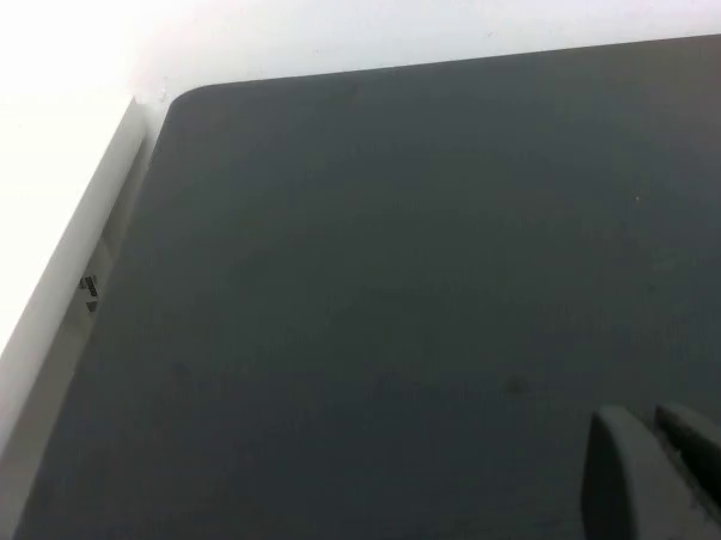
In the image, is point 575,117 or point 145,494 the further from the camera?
point 575,117

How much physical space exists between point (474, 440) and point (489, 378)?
0.111ft

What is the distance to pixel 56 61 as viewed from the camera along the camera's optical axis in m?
0.564

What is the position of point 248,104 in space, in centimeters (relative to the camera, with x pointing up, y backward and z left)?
(12.3, -53.7, 8.3)

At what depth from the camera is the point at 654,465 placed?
0.090 m

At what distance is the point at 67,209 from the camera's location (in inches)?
18.02

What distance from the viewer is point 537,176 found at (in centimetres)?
42.8

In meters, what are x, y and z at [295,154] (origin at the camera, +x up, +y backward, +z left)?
(0.076, -0.476, 0.043)

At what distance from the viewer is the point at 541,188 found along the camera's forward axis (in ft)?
1.373

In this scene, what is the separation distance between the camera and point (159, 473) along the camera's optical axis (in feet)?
0.983

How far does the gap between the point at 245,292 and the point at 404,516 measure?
0.506 feet

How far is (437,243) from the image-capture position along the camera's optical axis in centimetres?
39.1

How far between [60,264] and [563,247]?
28.8 cm

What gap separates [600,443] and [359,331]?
9.64 inches

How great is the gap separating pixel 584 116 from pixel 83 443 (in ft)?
1.165

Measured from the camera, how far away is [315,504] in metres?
0.281

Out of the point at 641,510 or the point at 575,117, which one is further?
the point at 575,117

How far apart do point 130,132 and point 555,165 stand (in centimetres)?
31.8

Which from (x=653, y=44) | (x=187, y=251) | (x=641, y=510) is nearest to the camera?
(x=641, y=510)

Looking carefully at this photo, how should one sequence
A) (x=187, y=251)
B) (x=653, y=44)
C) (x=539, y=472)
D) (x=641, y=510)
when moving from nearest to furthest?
(x=641, y=510) < (x=539, y=472) < (x=187, y=251) < (x=653, y=44)

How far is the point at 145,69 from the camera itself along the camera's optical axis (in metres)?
0.569

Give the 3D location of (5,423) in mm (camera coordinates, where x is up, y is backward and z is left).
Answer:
(-76, -357, 174)
